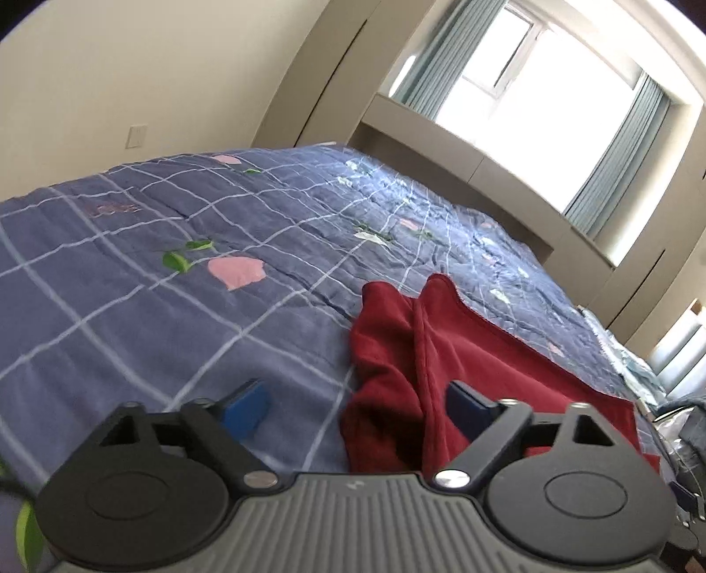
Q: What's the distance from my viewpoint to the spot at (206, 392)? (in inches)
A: The depth is 5.5 in.
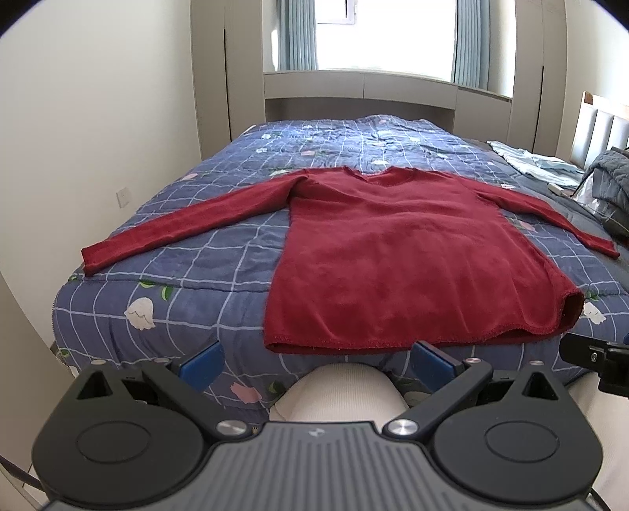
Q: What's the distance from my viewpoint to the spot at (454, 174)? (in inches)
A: The depth is 25.6 in.
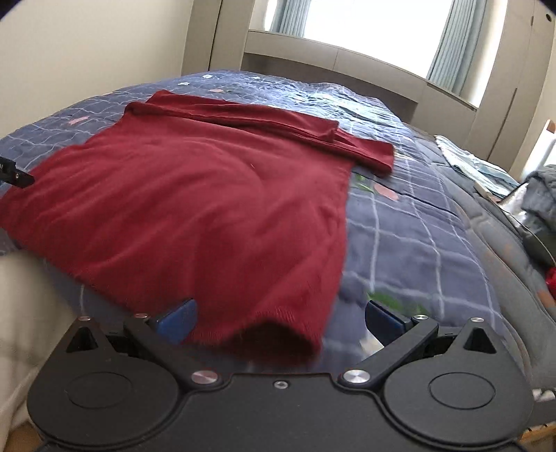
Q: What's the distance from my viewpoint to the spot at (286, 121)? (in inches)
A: The depth is 17.1 in.
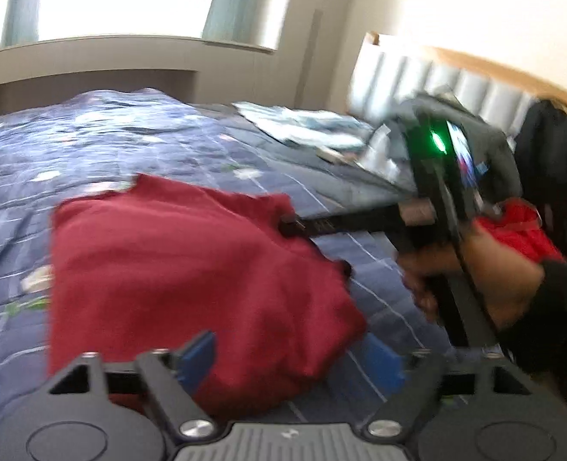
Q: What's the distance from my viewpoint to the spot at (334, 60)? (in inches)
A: The depth is 83.3 in.
